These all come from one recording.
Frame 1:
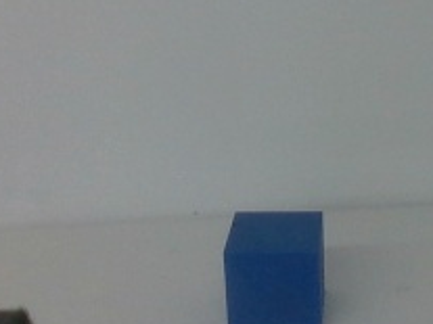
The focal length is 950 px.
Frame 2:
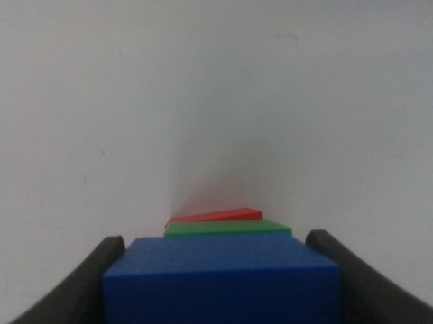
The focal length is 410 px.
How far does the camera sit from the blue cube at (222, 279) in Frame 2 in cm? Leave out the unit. 9.9
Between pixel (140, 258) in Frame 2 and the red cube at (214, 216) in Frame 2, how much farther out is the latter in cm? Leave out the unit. 13.8
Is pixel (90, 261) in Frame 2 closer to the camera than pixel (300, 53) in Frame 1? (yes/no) yes
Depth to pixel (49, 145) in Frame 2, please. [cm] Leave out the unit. 25.9
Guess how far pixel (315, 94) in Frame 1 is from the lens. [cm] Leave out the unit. 64.0
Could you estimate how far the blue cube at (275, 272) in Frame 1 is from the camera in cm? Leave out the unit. 50.3
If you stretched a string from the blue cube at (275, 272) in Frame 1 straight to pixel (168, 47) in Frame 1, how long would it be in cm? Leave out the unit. 19.8
